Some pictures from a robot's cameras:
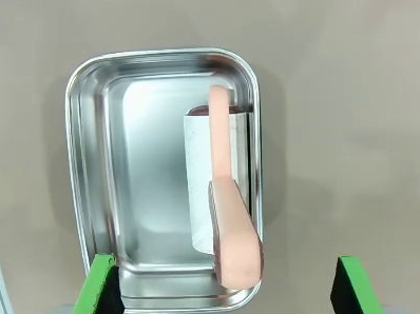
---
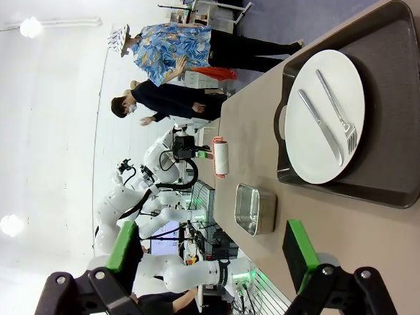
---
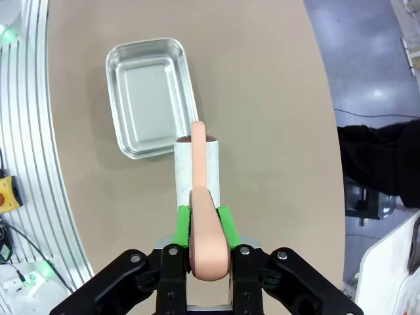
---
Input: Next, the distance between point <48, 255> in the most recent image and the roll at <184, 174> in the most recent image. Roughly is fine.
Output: about 54 centimetres
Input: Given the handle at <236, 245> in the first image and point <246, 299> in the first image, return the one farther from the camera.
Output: point <246, 299> in the first image
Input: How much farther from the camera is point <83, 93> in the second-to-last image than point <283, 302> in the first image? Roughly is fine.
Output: 347 centimetres
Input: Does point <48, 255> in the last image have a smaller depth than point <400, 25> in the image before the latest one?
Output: no
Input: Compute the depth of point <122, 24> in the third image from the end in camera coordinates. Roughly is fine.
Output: about 29 centimetres
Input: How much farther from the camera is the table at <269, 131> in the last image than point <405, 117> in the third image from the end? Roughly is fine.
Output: 17 centimetres
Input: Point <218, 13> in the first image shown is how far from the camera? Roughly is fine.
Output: about 28 centimetres
